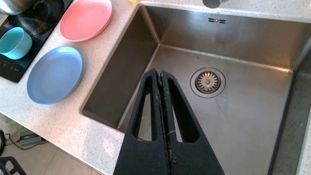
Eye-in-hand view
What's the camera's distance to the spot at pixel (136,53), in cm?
That's 73.3 cm.
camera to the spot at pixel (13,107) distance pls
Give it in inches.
25.2 in or so.
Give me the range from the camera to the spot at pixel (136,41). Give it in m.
Around 0.722 m.
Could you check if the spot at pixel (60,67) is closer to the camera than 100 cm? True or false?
true
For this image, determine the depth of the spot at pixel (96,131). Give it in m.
0.529 m, roughly.
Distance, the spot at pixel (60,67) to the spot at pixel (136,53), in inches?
~9.9 in
